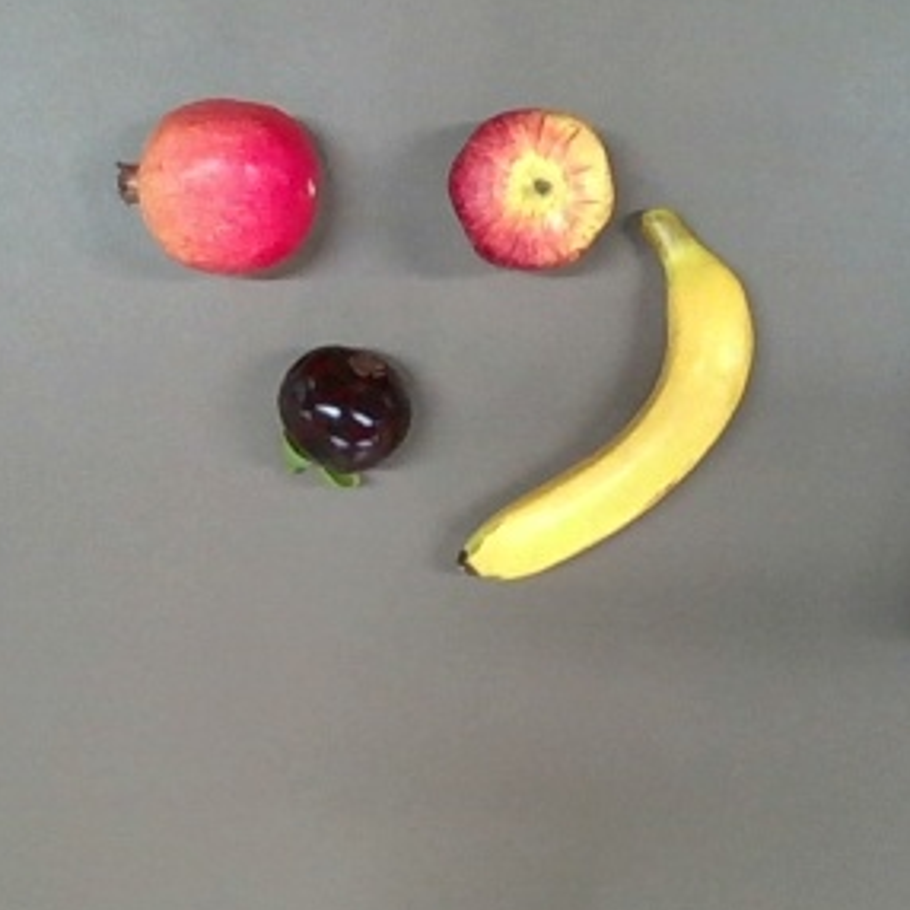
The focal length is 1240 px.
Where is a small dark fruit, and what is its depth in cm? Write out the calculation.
Pixel: (348, 408)
Edge pixels: (345, 348), (345, 485)
Size in pixels = 485 - 348 = 137 px
Physical size ≈ 6.2 cm
Distance from the camera = focal length × physical size / size in pixels = 1240 × 6.2 / 137 = 56.1 cm
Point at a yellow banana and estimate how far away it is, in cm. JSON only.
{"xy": [682, 418], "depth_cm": 56.5}
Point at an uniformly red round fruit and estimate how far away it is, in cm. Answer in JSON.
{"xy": [227, 189], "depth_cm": 51.8}
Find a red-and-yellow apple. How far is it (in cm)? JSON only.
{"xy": [536, 189], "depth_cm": 51.8}
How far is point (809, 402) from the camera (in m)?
0.599
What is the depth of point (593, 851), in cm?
65.6
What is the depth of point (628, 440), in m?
0.573
